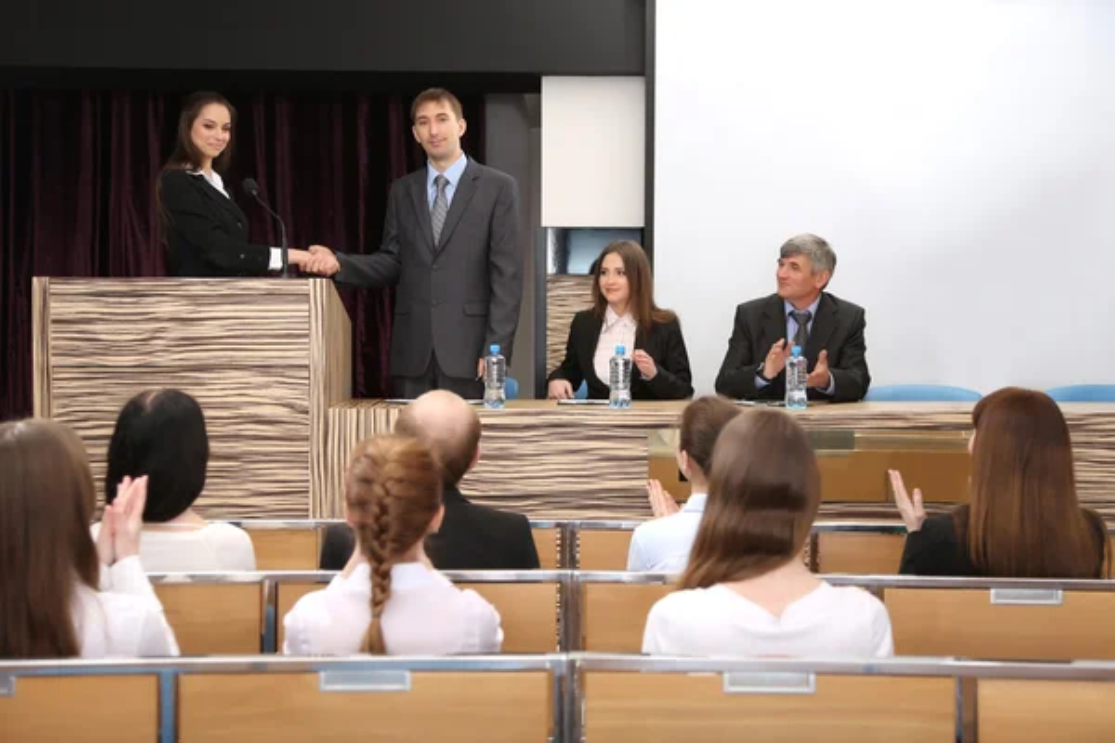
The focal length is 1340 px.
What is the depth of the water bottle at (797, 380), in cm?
443.4
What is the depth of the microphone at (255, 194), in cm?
428.9
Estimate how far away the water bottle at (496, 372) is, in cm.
450.4
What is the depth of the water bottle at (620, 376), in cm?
448.4
